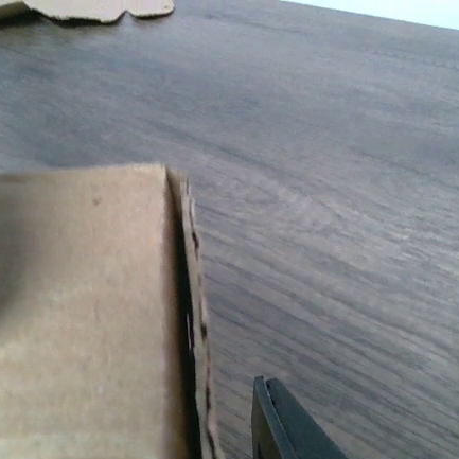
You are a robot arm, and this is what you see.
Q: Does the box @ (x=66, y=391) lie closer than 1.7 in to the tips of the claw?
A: No.
